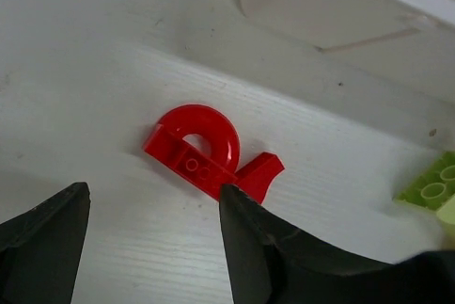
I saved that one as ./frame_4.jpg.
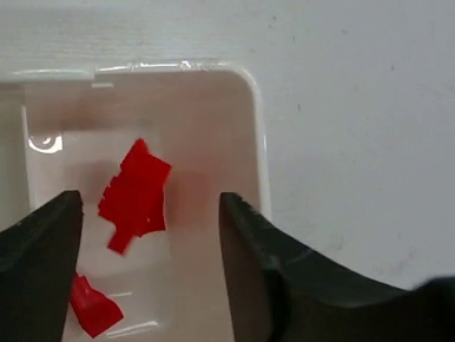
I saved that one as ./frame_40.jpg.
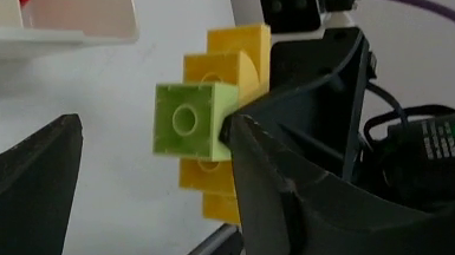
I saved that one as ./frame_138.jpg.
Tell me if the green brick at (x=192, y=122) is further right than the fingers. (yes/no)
Yes.

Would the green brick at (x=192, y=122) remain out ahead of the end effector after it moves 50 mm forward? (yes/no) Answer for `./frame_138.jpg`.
No.

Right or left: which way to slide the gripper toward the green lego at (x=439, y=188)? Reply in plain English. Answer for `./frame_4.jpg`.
Right.

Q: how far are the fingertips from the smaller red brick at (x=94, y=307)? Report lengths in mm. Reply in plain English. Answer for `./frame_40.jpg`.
Looks like 109 mm.

